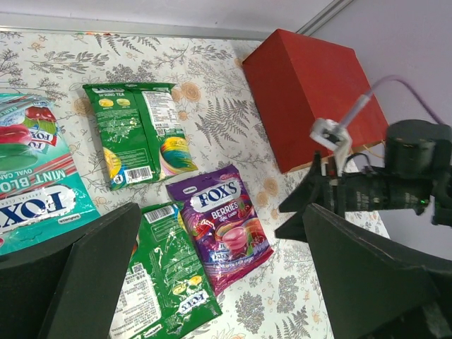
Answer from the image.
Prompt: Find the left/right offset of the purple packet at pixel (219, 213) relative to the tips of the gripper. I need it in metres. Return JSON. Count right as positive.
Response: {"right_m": -0.010}

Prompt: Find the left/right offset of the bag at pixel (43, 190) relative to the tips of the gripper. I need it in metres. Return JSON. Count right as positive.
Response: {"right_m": -0.197}

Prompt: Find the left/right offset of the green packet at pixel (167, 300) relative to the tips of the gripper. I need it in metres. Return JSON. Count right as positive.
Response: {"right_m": -0.071}

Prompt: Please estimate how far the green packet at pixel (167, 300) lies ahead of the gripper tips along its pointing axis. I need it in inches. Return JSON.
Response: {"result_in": 0.5}

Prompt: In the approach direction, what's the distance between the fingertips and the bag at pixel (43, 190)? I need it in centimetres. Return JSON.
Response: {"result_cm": 9.3}

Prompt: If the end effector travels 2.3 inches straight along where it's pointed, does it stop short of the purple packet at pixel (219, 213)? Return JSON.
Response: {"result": true}

